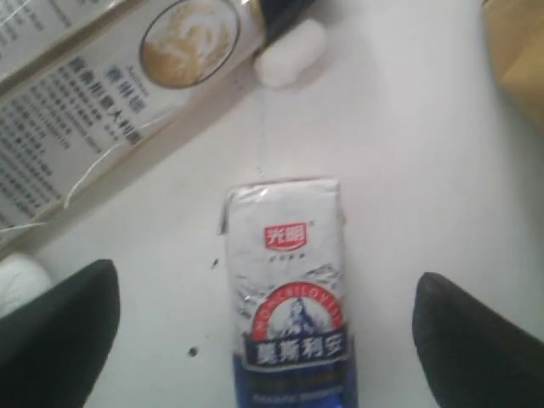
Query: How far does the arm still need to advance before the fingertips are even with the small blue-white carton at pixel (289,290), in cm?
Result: 3.0 centimetres.
